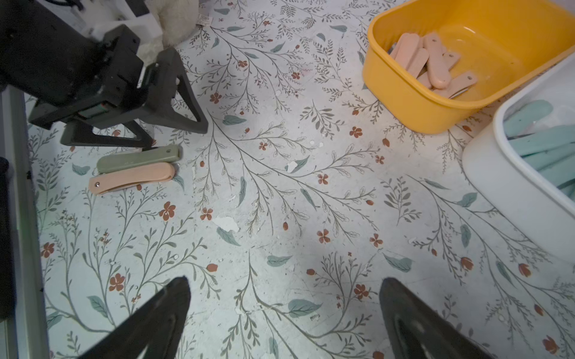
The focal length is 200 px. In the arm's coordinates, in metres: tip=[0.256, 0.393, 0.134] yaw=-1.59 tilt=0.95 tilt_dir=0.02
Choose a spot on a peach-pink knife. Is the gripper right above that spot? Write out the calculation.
Peach-pink knife: pixel (130, 180)
Where the gripper would land: (291, 290)
Gap right in the image ≈ -0.191 m
Gap up in the image ≈ 0.107 m
Image right, in the arm's axes = (cos(yaw), sin(yaw)) = (cos(-1.59), sin(-1.59)) = (-0.019, -1.000)
Image up, in the arm's axes = (-sin(yaw), cos(yaw)) = (1.000, -0.019)
Move = gap right × image right + gap up × image up = -0.191 × (-0.019, -1.000) + 0.107 × (1.000, -0.019) = (0.111, 0.189) m
Target = tip + move = (0.256, 0.393) + (0.111, 0.189) = (0.367, 0.582) m
Distance to move = √(0.111² + 0.189²) = 0.219 m
Lined up (within 0.02 m)? 0.219 ≥ 0.02, so no
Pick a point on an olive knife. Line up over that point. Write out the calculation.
Olive knife: pixel (138, 159)
Where the gripper would land: (291, 290)
Gap right in the image ≈ -0.189 m
Gap up in the image ≈ 0.133 m
Image right, in the arm's axes = (cos(yaw), sin(yaw)) = (cos(-1.59), sin(-1.59)) = (-0.019, -1.000)
Image up, in the arm's axes = (-sin(yaw), cos(yaw)) = (1.000, -0.019)
Move = gap right × image right + gap up × image up = -0.189 × (-0.019, -1.000) + 0.133 × (1.000, -0.019) = (0.137, 0.186) m
Target = tip + move = (0.256, 0.393) + (0.137, 0.186) = (0.393, 0.579) m
Distance to move = √(0.137² + 0.186²) = 0.231 m
Already lined up (within 0.02 m)? 0.231 ≥ 0.02, so no
